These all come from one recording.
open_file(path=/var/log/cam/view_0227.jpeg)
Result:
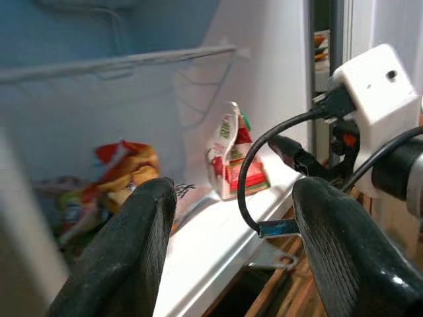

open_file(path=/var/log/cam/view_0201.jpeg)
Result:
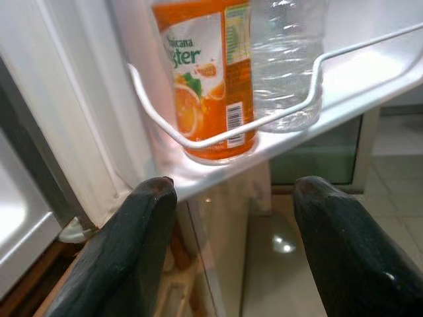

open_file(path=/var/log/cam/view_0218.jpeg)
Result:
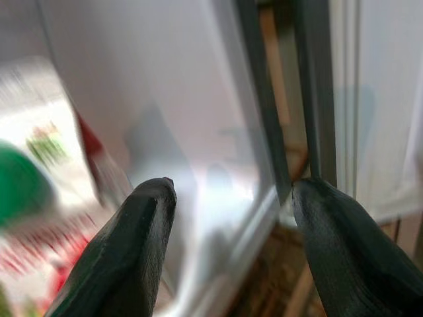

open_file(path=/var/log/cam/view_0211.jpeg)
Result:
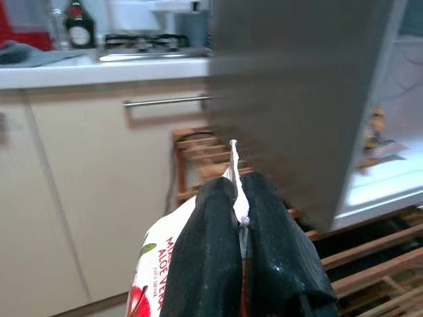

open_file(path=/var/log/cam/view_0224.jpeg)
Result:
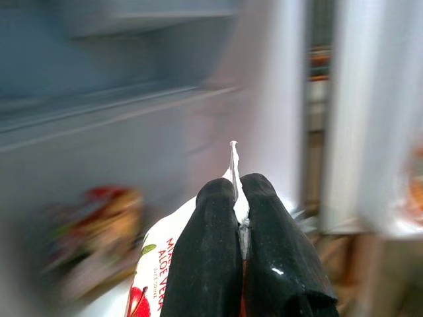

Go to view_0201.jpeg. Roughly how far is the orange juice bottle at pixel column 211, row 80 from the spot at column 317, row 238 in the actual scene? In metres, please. 0.118
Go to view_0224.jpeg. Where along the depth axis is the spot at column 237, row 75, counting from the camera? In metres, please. 0.434
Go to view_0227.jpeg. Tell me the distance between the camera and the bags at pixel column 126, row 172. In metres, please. 0.259
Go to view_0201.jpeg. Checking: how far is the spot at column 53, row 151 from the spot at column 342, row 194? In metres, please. 0.188
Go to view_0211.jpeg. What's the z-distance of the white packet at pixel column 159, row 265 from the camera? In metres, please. 0.119
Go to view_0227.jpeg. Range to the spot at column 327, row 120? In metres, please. 0.182
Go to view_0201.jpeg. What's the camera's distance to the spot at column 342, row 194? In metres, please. 0.079
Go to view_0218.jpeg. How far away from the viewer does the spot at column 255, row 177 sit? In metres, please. 0.181
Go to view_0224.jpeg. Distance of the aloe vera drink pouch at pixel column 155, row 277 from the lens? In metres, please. 0.103
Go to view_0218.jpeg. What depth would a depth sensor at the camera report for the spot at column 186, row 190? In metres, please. 0.219
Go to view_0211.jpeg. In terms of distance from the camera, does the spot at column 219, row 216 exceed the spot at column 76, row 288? No.
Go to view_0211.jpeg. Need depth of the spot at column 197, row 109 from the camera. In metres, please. 0.711
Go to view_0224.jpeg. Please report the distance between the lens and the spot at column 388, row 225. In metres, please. 0.317
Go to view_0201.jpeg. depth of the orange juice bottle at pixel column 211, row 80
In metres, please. 0.167
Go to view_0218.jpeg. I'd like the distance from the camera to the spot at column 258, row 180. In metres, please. 0.182
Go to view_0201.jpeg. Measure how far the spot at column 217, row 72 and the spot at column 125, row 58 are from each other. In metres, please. 0.060
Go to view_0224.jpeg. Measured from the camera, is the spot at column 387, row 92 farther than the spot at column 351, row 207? No.
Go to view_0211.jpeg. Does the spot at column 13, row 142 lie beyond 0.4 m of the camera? Yes.
